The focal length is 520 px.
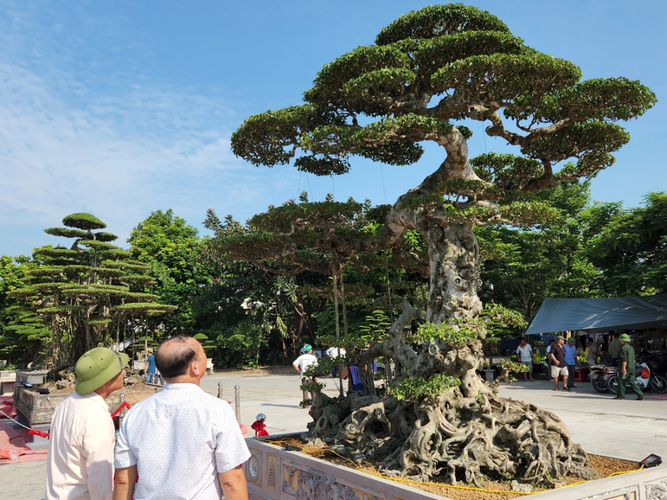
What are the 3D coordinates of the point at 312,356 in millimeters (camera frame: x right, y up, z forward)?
(-420, -2165, 10610)

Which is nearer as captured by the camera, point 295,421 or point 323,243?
point 323,243

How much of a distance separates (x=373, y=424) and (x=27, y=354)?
30911mm

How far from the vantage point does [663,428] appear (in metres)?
7.75

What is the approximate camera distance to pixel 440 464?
447cm

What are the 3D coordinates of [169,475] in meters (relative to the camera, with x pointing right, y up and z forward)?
(-0.60, -0.83, 1.93)

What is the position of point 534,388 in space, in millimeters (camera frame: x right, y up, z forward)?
(5310, -3673, 13847)

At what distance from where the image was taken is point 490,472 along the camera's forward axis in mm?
4436

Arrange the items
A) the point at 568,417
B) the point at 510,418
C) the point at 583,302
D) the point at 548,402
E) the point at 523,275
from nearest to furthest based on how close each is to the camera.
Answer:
the point at 510,418, the point at 568,417, the point at 548,402, the point at 583,302, the point at 523,275

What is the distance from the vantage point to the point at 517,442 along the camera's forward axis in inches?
177

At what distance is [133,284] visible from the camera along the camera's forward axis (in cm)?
1565

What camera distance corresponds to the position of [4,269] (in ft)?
106

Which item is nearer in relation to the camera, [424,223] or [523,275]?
[424,223]

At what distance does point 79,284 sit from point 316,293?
10.7 metres

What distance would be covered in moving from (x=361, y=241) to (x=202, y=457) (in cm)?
468

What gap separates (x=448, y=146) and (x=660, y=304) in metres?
10.7

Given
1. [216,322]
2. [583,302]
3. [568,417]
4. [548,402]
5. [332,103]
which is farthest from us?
[216,322]

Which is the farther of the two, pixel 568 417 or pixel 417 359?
pixel 568 417

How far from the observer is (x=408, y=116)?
16.2 feet

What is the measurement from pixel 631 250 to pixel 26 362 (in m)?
30.8

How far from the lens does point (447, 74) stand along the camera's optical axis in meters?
4.84

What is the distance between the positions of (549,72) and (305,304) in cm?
2318

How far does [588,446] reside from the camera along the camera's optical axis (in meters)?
6.52
